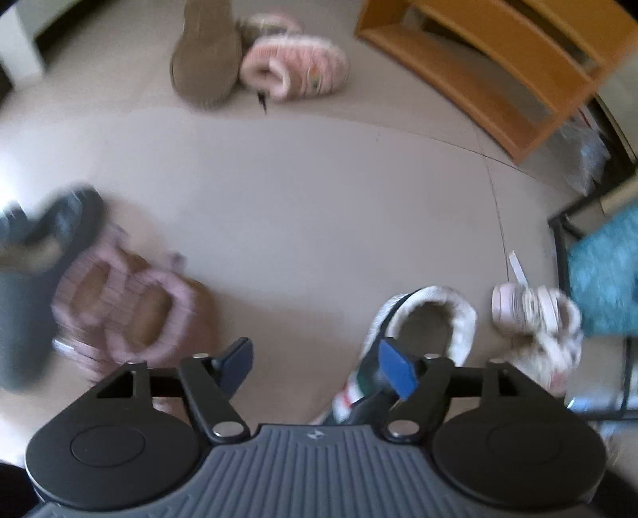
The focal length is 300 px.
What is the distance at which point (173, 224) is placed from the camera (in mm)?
289

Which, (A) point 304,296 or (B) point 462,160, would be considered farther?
(B) point 462,160

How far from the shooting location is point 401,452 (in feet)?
0.17

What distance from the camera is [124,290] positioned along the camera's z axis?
20.4cm

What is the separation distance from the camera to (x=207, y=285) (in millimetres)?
275

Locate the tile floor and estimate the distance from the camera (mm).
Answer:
(299, 191), 323 mm

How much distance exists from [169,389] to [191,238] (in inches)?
9.16

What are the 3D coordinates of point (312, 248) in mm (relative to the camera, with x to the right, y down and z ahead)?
(-3, -23, 304)

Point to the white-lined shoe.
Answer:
(423,331)

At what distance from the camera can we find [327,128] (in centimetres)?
36.2

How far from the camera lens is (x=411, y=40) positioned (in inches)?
18.01

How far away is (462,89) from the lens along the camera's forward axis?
0.42 meters

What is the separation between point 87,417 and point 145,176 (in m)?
0.33

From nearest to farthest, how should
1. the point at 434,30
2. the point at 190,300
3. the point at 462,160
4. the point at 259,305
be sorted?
the point at 190,300 → the point at 259,305 → the point at 462,160 → the point at 434,30

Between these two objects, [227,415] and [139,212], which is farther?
[139,212]

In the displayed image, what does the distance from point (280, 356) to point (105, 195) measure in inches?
11.30

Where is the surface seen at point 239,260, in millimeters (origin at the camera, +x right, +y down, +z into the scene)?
(-76, -10, 288)

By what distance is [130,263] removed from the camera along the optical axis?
0.720 feet

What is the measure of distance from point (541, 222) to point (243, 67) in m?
0.52
